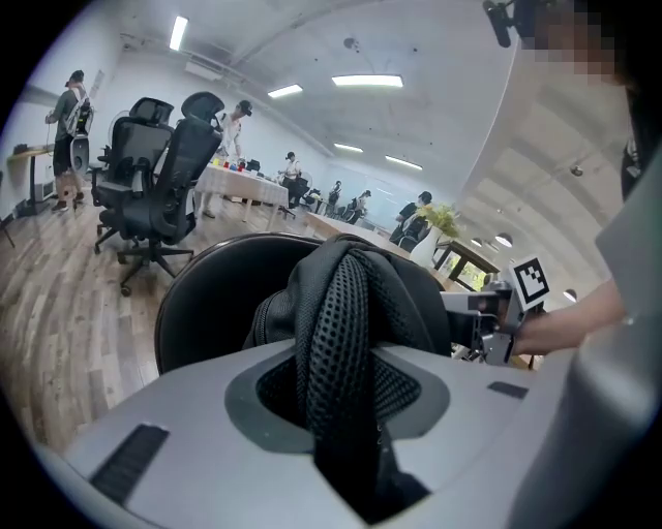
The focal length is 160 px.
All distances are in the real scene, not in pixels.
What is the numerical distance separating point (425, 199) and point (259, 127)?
556.1 cm

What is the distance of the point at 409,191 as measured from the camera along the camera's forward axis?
5.34 metres

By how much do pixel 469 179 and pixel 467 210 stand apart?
5277 millimetres

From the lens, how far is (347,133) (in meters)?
5.48

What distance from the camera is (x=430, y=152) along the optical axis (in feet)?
13.34

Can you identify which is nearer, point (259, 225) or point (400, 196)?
point (259, 225)

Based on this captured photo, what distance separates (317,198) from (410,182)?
383.1cm

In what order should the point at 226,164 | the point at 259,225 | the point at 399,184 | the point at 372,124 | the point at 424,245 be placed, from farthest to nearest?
the point at 399,184, the point at 372,124, the point at 259,225, the point at 226,164, the point at 424,245

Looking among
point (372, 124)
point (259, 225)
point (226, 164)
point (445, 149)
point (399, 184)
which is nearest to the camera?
point (226, 164)

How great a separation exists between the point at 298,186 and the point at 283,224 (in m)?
1.08

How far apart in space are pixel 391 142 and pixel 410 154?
32.98 inches

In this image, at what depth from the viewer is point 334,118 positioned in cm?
456.1

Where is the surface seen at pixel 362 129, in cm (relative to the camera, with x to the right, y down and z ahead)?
(105.0, -495.0, 471.6)

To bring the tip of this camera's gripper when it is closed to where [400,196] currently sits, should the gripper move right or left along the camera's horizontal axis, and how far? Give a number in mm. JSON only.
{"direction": "right", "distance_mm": 2537}

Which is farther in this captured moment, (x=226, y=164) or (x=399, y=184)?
(x=399, y=184)

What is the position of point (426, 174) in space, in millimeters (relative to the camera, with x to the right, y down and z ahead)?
(3463, -3336, 4904)

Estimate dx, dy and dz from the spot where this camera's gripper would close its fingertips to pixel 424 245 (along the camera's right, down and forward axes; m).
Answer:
(0.436, -0.139, 0.595)

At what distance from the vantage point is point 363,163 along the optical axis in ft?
18.42

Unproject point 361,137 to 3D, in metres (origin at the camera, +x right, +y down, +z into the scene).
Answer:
(1.118, -5.130, 5.359)

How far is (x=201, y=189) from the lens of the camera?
1.08 m

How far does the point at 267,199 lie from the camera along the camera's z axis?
66.86 inches

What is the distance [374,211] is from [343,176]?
6.467ft

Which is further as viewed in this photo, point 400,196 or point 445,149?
point 400,196

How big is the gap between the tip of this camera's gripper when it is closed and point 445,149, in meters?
5.87

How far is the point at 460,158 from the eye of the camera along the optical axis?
3400 mm

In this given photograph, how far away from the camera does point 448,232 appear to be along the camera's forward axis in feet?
2.12
